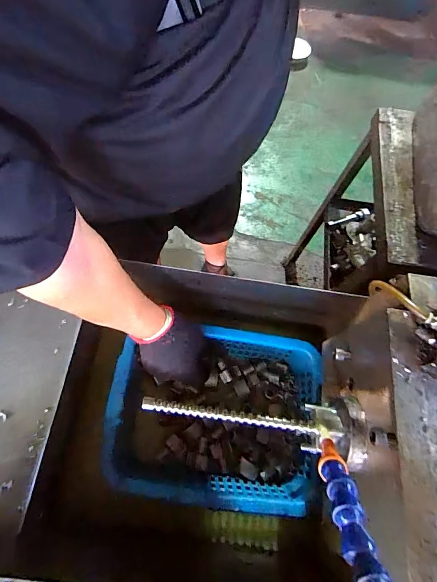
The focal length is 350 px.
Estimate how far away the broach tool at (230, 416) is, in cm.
40.4
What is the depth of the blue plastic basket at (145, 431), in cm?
57.5
